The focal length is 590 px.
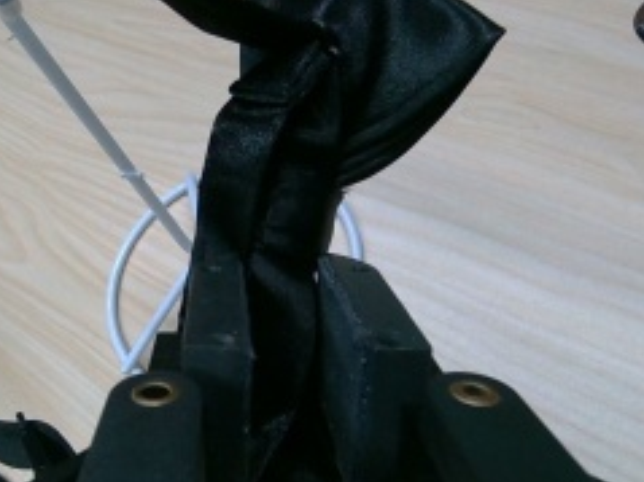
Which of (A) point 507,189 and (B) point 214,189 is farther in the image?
(A) point 507,189

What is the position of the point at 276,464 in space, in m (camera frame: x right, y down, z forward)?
(-0.008, 0.037, 0.095)

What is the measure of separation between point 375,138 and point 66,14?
444mm

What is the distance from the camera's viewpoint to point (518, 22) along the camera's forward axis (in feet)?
1.10

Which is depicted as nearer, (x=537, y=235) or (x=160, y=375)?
(x=160, y=375)

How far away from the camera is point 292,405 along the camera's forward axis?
9.5 cm

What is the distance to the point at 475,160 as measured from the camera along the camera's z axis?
0.30m

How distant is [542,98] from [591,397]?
14.8cm

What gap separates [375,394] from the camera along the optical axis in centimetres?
7.5

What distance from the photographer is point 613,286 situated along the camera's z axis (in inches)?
10.01

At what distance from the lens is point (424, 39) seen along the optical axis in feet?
0.32

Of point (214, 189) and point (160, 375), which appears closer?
point (160, 375)

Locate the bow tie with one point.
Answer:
(305, 157)

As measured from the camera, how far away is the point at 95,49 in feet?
1.37

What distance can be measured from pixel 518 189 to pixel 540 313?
6.1cm

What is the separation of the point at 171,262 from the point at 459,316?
0.15 metres

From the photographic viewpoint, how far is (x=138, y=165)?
349 mm

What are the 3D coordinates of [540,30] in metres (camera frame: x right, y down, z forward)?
(0.111, -0.109, 0.330)
